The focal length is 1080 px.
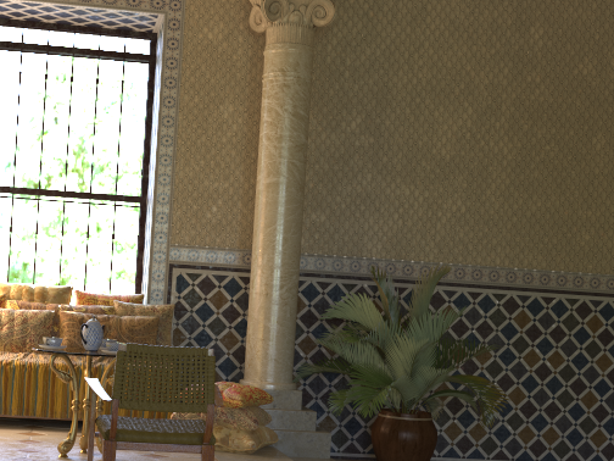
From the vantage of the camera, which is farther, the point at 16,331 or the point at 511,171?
the point at 511,171

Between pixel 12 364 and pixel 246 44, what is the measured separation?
4.93 meters

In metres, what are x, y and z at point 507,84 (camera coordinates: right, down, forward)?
(2.53, -1.83, 14.30)

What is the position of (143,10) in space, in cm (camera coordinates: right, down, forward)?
(-200, -267, 1327)

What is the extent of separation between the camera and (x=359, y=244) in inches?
541

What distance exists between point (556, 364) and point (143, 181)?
5861 mm

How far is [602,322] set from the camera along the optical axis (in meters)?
14.4

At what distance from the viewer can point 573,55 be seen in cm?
1452

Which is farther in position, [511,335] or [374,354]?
[511,335]

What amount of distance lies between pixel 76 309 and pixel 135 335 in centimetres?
81

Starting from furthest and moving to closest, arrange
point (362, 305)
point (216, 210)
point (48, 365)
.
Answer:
point (216, 210)
point (362, 305)
point (48, 365)

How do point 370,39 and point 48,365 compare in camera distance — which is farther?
point 370,39

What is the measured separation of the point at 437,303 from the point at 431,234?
2.85ft

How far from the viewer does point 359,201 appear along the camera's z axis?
542 inches

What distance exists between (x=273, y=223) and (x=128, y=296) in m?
2.00

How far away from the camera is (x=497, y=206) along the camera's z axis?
14.2 m

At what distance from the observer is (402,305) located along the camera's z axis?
13821 mm

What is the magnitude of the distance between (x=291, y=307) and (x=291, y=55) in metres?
2.91

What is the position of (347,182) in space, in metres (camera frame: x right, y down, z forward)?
(0.50, -0.59, 13.74)

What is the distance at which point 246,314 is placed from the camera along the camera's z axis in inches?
526

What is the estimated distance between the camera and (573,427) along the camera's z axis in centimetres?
1425

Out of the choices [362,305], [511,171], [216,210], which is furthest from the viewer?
[511,171]

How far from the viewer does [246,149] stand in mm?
13473
